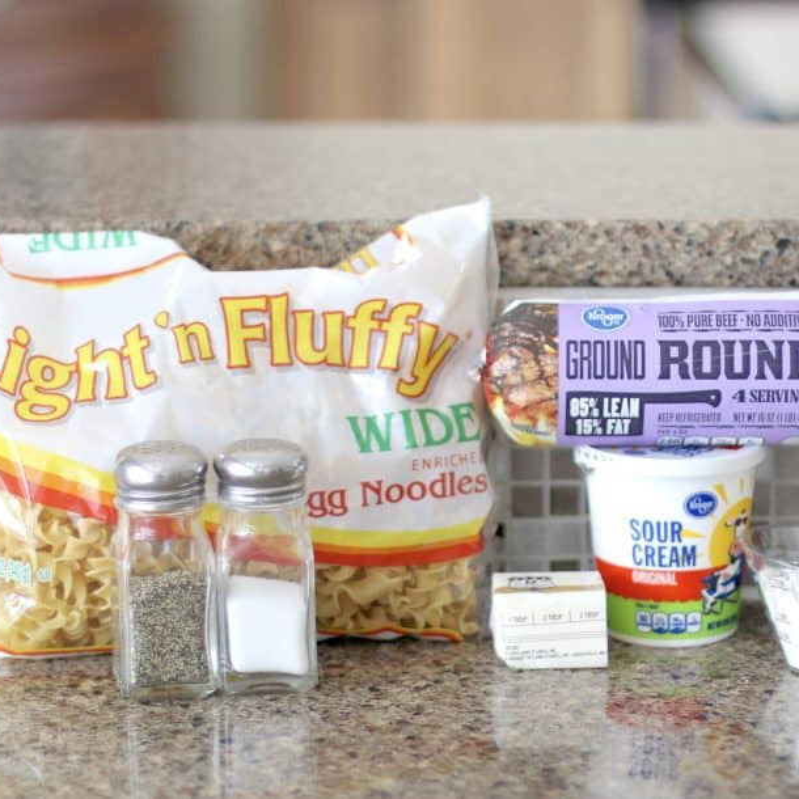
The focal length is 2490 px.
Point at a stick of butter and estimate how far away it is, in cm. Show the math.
Position in the image: (549, 620)
Endpoints: (491, 609), (605, 630)
Size in the image = sqrt((605 - 491)^2 + (630 - 609)^2) = 116 px
True size ≈ 5.0 cm
Distance from the camera = focal length * true size / size in the image = 2490 * 5.0 / 116 = 107.3 cm
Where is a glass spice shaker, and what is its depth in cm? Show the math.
Position in the image: (163, 575)
Endpoints: (157, 442), (168, 696)
Size in the image = sqrt((168 - 157)^2 + (696 - 442)^2) = 254 px
True size ≈ 10.6 cm
Distance from the camera = focal length * true size / size in the image = 2490 * 10.6 / 254 = 103.9 cm
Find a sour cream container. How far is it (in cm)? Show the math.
Position in the image: (668, 537)
Endpoints: (666, 449), (677, 645)
Size in the image = sqrt((677 - 666)^2 + (645 - 449)^2) = 196 px
True size ≈ 8.6 cm
Distance from the camera = focal length * true size / size in the image = 2490 * 8.6 / 196 = 109.3 cm
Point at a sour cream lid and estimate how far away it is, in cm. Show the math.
Position in the image: (668, 460)
Endpoints: (575, 459), (761, 460)
Size in the image = sqrt((761 - 575)^2 + (460 - 459)^2) = 186 px
True size ≈ 8.0 cm
Distance from the camera = focal length * true size / size in the image = 2490 * 8.0 / 186 = 107.1 cm
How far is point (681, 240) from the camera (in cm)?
113.8
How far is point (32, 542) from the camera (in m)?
1.07
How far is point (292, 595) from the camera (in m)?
1.05
